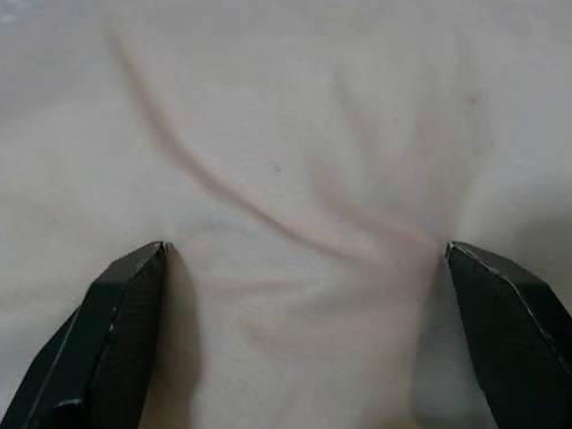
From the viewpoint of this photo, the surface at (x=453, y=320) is 10.5 cm away.
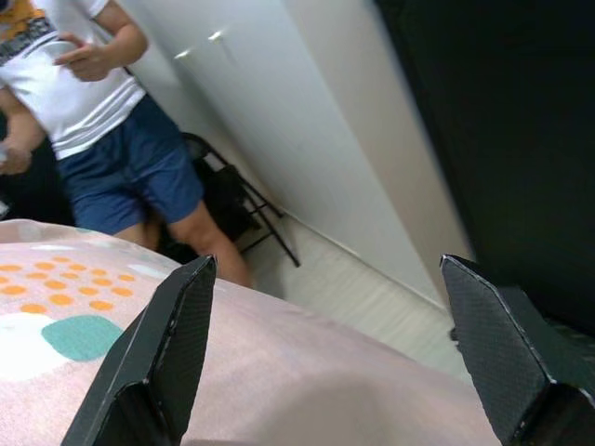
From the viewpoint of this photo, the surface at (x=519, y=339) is 7.5 cm away.
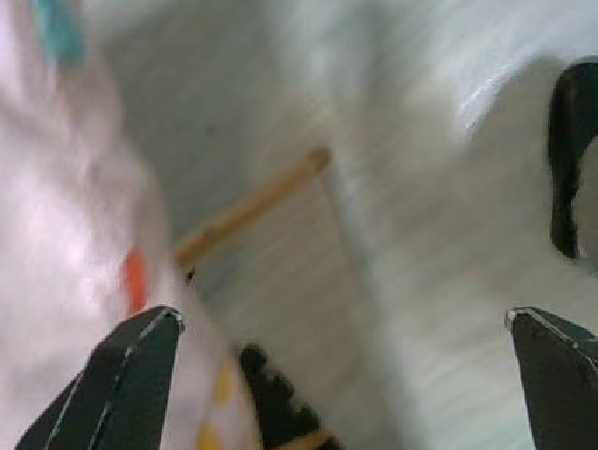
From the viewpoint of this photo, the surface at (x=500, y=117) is 58.3 cm away.
